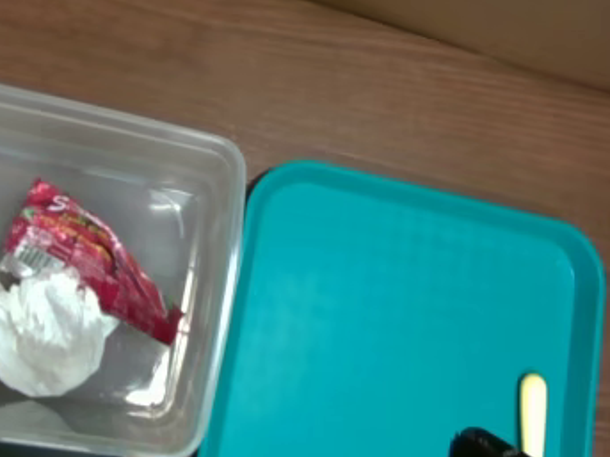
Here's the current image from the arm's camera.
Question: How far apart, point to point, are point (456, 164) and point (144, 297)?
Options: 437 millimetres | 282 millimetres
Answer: 282 millimetres

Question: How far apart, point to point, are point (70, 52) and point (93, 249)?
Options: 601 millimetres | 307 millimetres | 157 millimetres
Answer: 157 millimetres

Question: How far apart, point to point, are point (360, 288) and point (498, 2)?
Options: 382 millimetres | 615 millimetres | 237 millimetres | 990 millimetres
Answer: 237 millimetres

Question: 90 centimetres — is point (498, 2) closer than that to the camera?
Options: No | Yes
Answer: Yes

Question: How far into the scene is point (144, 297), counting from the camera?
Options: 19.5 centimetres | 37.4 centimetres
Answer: 37.4 centimetres

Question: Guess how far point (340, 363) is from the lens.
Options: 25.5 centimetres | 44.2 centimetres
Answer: 44.2 centimetres

